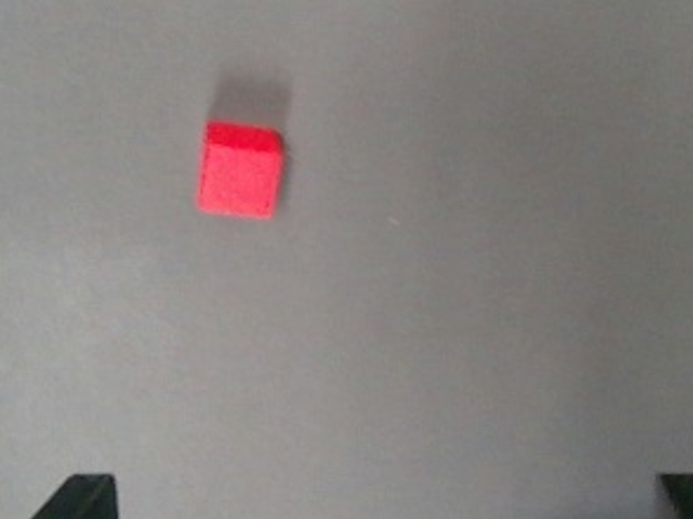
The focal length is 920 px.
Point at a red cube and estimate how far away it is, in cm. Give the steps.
Pixel: (241, 156)
Edges: (234, 216), (246, 125)
Size in pixels = √((246 − 234)² + (216 − 125)²) = 92 px
True size ≈ 4.7 cm
Depth = focal length × true size ÷ size in pixels = 920 × 4.7 ÷ 92 = 47.0 cm
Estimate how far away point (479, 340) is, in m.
0.561
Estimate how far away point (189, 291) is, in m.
0.506
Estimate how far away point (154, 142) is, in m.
0.468
